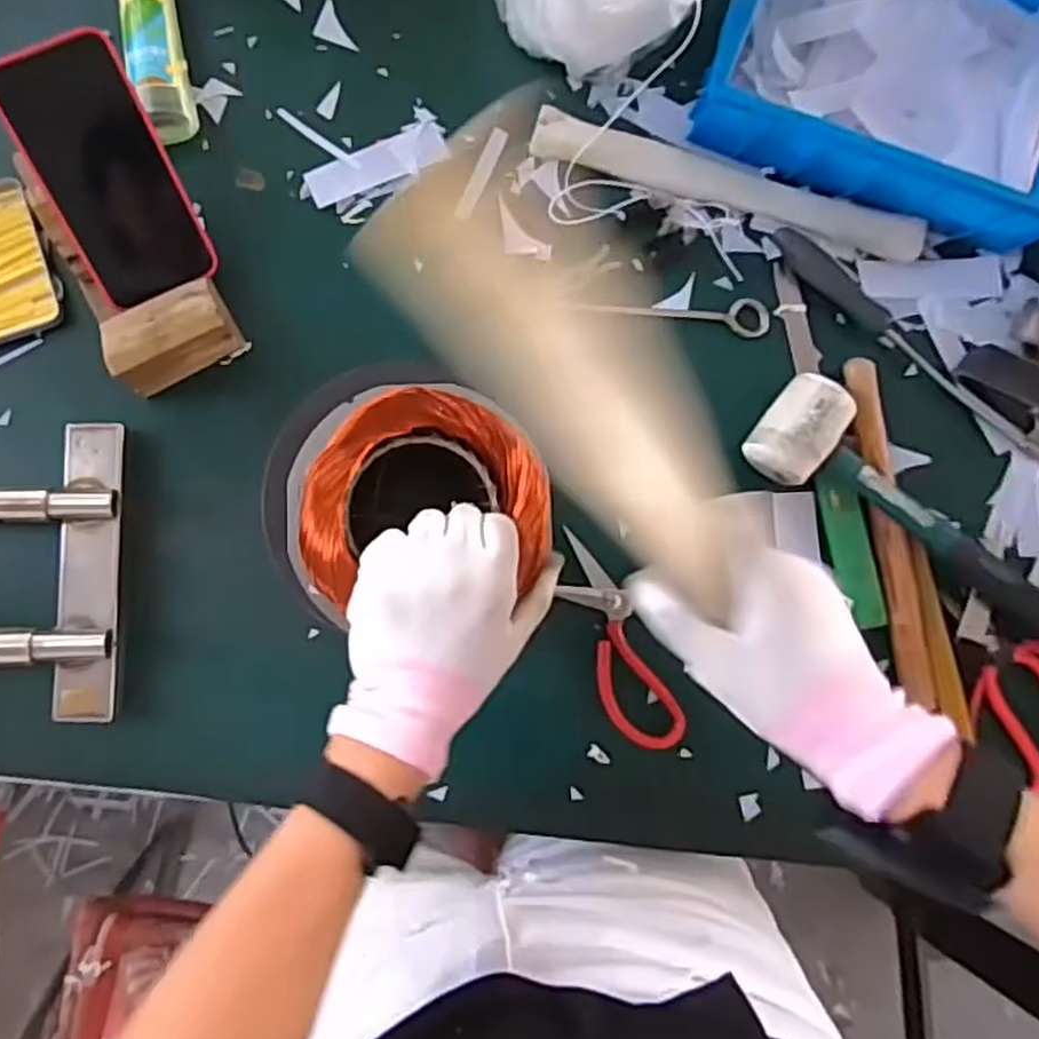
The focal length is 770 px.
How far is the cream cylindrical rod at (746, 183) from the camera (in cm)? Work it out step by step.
Edge pixels: (533, 128), (924, 249)
True size ≈ 30.9 cm
Apparent size = √((924 − 533)² + (249 − 128)²) = 409 px
Distance = focal length × true size / apparent size = 770 × 30.9 / 409 = 58.2 cm
